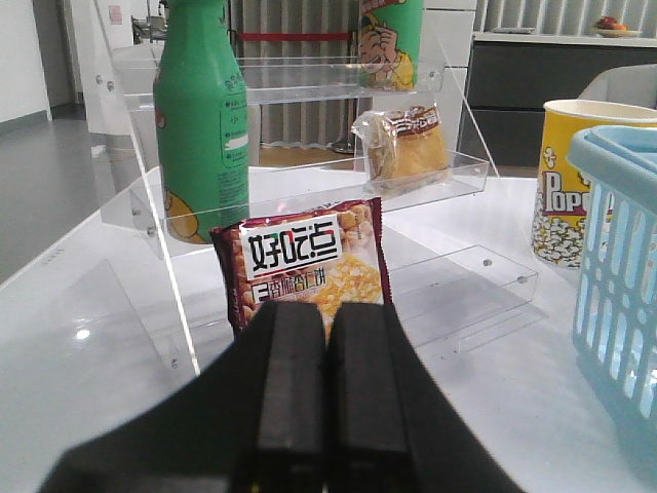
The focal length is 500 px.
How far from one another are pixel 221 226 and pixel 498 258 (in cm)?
37.2

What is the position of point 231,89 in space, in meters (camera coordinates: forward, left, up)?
(0.351, 0.068, 0.093)

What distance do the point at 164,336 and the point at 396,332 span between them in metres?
0.383

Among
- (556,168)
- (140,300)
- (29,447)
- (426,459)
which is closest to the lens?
(426,459)

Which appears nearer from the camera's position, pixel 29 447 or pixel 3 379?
pixel 29 447

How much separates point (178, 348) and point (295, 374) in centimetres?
37.0

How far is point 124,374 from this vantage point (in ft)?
1.291

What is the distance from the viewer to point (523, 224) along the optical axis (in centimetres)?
71.5

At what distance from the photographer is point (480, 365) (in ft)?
1.379

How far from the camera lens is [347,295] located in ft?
1.291

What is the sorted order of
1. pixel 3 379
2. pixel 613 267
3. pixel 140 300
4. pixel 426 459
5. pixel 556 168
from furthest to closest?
pixel 556 168
pixel 140 300
pixel 3 379
pixel 613 267
pixel 426 459

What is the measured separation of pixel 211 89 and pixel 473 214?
20.04 inches

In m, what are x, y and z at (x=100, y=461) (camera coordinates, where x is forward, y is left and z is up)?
(0.060, 0.027, -0.028)

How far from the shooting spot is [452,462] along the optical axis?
6.8 cm

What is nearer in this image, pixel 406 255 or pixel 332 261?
pixel 332 261

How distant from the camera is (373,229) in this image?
1.338ft

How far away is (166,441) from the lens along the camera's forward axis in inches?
2.59

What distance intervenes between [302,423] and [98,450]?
0.027 metres

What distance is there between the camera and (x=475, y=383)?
0.398 m

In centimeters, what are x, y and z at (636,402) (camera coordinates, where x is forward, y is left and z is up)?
(33.6, -20.4, -11.8)

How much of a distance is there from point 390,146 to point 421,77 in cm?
12.2

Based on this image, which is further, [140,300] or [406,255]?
[406,255]

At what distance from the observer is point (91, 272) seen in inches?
21.47
